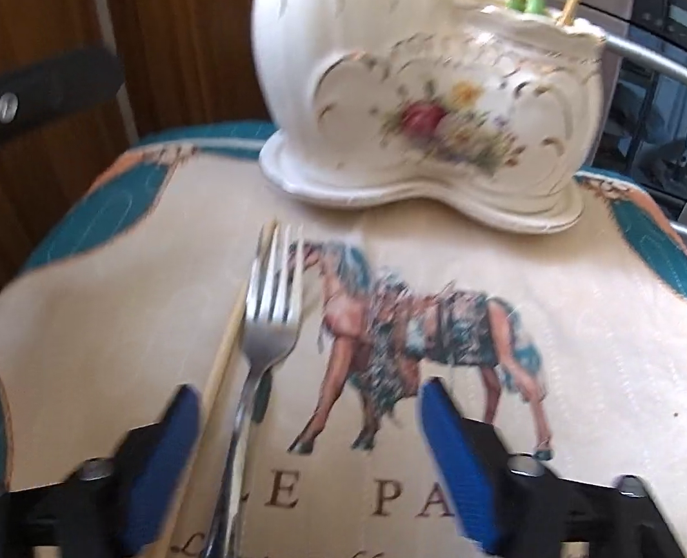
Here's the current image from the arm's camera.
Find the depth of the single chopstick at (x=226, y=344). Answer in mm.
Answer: 154 millimeters
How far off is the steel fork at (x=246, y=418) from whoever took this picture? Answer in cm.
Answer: 13.1 centimeters
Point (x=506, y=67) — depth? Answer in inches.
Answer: 5.3 inches
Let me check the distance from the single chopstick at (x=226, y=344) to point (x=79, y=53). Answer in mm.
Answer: 119 millimeters
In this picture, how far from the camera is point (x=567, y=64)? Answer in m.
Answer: 0.127 meters
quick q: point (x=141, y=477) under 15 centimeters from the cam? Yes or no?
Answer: yes
